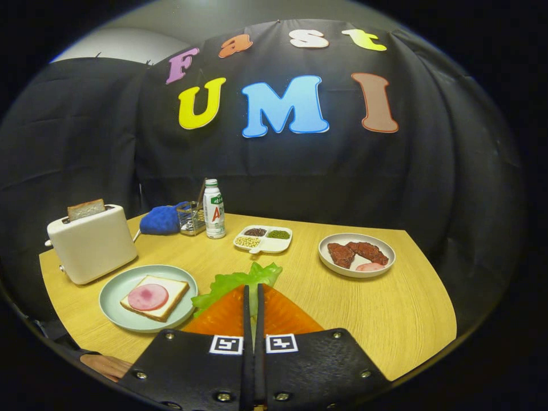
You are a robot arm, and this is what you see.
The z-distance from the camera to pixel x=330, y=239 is 20 inches.
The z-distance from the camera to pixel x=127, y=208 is 38 inches.
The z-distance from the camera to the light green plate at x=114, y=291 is 9 inches.
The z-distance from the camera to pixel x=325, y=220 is 28 inches.
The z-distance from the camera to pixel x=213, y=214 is 21 inches.
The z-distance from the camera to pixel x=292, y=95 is 24 inches.
